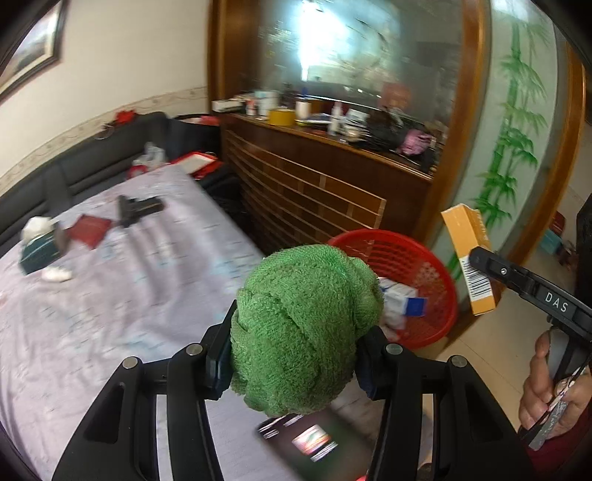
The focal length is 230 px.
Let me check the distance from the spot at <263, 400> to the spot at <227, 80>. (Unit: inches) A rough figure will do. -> 56
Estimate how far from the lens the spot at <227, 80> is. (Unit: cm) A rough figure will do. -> 100
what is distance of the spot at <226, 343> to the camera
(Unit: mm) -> 80
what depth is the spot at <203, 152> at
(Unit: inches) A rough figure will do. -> 47
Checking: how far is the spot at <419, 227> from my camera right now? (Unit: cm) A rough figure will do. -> 52
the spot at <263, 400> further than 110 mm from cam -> No
